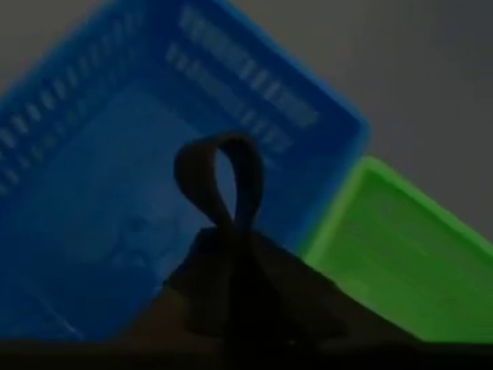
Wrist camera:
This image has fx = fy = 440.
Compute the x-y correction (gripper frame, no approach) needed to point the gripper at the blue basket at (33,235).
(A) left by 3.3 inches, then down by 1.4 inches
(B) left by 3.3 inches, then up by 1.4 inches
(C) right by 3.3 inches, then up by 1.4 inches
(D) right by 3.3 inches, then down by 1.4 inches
(A) left by 3.3 inches, then down by 1.4 inches
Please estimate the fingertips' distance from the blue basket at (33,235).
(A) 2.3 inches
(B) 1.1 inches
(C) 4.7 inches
(C) 4.7 inches
